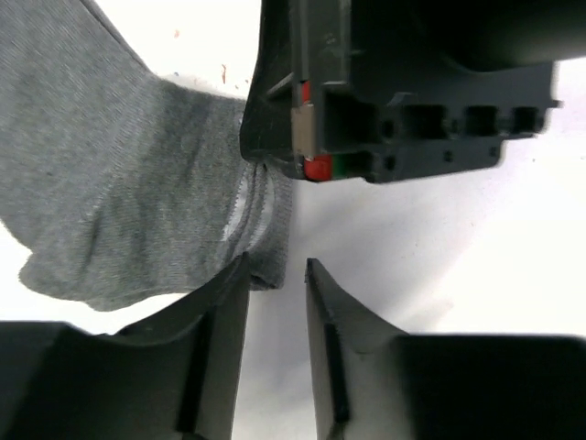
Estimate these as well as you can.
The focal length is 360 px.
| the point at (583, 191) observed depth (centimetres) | 20.0 |
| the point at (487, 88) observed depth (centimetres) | 7.9 |
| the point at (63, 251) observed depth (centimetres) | 15.2 |
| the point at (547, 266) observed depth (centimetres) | 19.7 |
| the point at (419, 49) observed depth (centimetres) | 6.4 |
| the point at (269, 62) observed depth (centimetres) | 11.0 |
